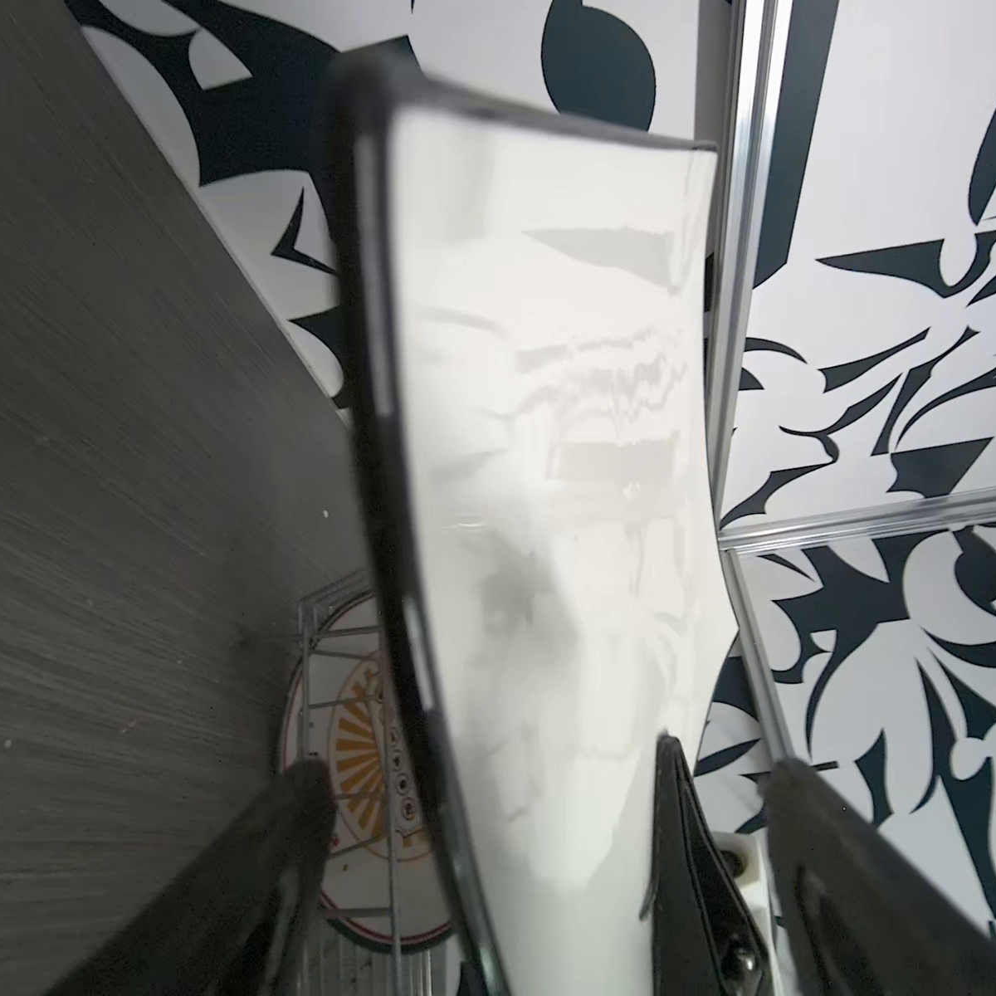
(1) How far am I from the round sunburst plate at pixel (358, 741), measured at the fingertips?
[A] 15.5cm
[B] 7.1cm
[C] 74.3cm
[D] 33.9cm
Solution: D
